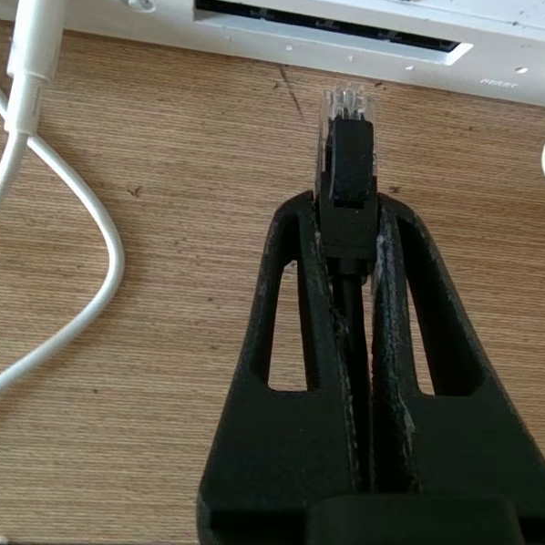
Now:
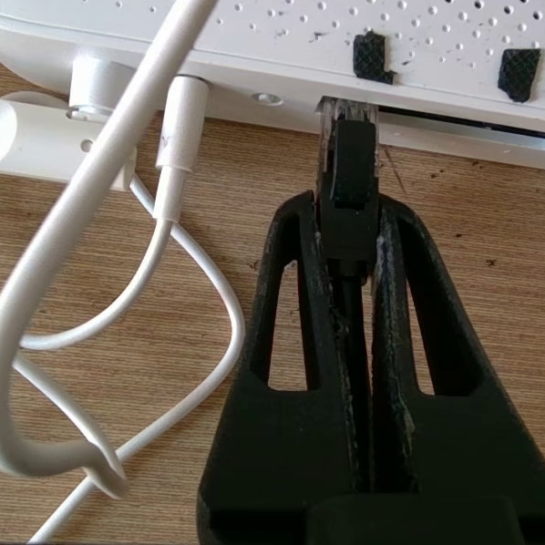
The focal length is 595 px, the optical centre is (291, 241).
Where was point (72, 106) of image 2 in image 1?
out of view
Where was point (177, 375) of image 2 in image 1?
[51, 310]
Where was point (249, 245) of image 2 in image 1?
[129, 170]
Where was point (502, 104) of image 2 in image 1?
[387, 2]
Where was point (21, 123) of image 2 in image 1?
out of view
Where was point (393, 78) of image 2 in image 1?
out of view
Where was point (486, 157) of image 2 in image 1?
[388, 75]
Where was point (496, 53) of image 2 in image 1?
out of view
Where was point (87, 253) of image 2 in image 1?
out of view
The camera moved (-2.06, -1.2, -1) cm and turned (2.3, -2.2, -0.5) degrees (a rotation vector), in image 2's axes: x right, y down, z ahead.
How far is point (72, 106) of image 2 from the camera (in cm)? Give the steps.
In image 1: out of view, so can't triangulate
Depth ≈ 12.4 cm
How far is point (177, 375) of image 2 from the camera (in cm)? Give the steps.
In image 1: (51, 310)
Lens distortion: small
With the camera's turn undone = (51, 310) rotated by (-2.3, 2.2, 0.5) degrees = (75, 331)
Shift in x = 75 − 177 = -102 px
Pixels from centre = 75 − 291 = -216 px
Depth = (focal length × move right − pixels from centre × move ahead) ÷ shift = (595 × (-2.06) − (-216) × (-1)) ÷ (-102) = (-1225.7 − 216) ÷ (-102) = -1441.7 ÷ (-102) = 14.1 cm
